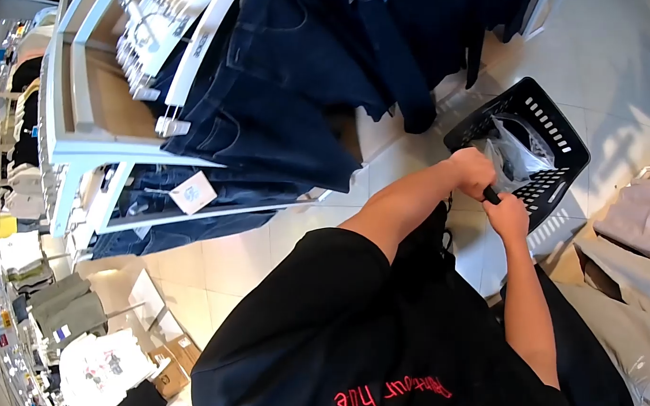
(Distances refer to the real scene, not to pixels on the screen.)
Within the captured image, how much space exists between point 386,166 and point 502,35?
97.2 cm

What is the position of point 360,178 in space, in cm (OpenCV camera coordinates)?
(17.6, -12.6, 147.5)

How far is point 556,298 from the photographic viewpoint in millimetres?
702

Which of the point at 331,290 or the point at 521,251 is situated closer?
the point at 331,290

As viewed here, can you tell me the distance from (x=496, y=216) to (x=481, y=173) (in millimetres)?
92

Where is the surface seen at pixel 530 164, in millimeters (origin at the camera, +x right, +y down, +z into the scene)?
(736, -167, 863)

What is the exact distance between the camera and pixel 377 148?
4.614 feet

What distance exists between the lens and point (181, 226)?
759 mm

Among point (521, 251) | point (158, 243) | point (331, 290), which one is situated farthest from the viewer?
point (158, 243)

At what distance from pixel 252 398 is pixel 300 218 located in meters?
1.43

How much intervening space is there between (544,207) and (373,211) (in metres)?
0.74

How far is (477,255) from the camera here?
128.6 centimetres

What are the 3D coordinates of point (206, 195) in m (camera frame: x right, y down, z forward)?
(-0.299, -0.025, 0.695)

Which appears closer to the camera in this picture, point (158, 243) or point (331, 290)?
point (331, 290)

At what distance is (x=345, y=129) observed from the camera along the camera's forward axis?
4.593ft

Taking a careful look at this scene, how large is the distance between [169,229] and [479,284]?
52.71 inches

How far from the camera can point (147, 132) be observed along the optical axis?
1.458 feet

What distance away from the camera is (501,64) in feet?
3.93

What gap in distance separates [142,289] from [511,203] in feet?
8.80

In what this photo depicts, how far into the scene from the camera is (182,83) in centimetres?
38.2

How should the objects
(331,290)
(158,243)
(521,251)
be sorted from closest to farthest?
(331,290) → (521,251) → (158,243)

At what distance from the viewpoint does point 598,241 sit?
872mm
